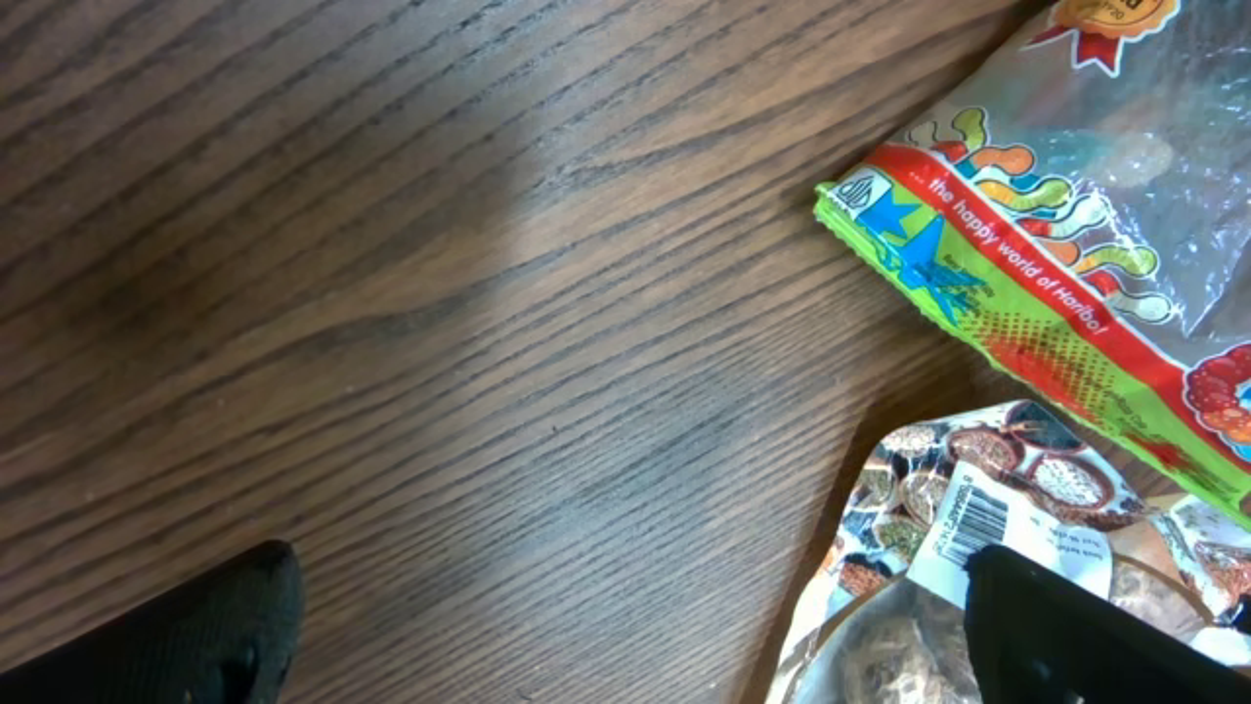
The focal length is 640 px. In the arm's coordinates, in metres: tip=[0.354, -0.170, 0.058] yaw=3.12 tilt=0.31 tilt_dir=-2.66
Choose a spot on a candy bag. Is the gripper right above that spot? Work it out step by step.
Candy bag: pixel (1044, 212)
Spot straight below the gripper: (550, 410)
Offset right in the image ≈ 0.103 m
Offset up in the image ≈ 0.049 m
Image right, in the arm's axes = (cos(yaw), sin(yaw)) = (cos(3.12), sin(3.12)) = (-1.000, 0.022)
Image up, in the arm's axes = (-sin(yaw), cos(yaw)) = (-0.022, -1.000)
Move = offset right × image right + offset up × image up = 0.103 × (-1.000, 0.022) + 0.049 × (-0.022, -1.000) = (-0.104, -0.047) m
Goal = tip + move = (0.354, -0.170) + (-0.104, -0.047) = (0.250, -0.217) m
Length of the move = √((-0.104)² + (-0.047)²) = 0.114 m
Lined up (within 0.02 m)? 0.114 ≥ 0.02, so no
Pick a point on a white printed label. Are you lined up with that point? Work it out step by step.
White printed label: pixel (988, 515)
Spot straight below the gripper: (550, 410)
Offset right in the image ≈ 0.118 m
Offset up in the image ≈ -0.034 m
Image right, in the arm's axes = (cos(yaw), sin(yaw)) = (cos(3.12), sin(3.12)) = (-1.000, 0.022)
Image up, in the arm's axes = (-sin(yaw), cos(yaw)) = (-0.022, -1.000)
Move = offset right × image right + offset up × image up = 0.118 × (-1.000, 0.022) + (-0.034) × (-0.022, -1.000) = (-0.117, 0.037) m
Goal = tip + move = (0.354, -0.170) + (-0.117, 0.037) = (0.237, -0.133) m
Length of the move = √((-0.117)² + 0.037²) = 0.123 m
Lined up (within 0.02 m)? 0.123 ≥ 0.02, so no
